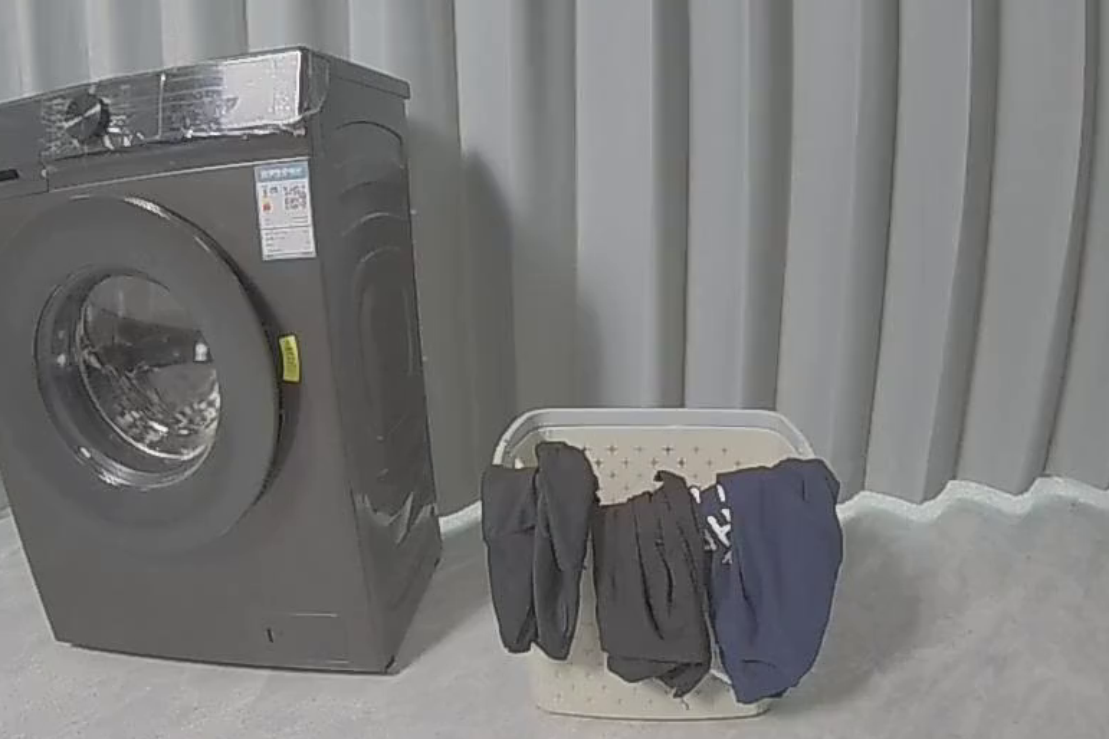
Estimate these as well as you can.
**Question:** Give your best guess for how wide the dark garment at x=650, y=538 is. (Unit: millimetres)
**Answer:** Roughly 116 millimetres

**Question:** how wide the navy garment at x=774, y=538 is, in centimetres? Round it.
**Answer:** Roughly 14 centimetres

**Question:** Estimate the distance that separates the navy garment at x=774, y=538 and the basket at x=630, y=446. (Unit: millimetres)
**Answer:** Roughly 338 millimetres

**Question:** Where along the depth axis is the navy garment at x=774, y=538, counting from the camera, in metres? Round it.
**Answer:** Roughly 0.78 metres

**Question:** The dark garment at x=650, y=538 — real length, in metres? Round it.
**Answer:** Roughly 0.22 metres

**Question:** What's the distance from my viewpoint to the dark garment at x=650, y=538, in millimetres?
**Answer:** Roughly 796 millimetres

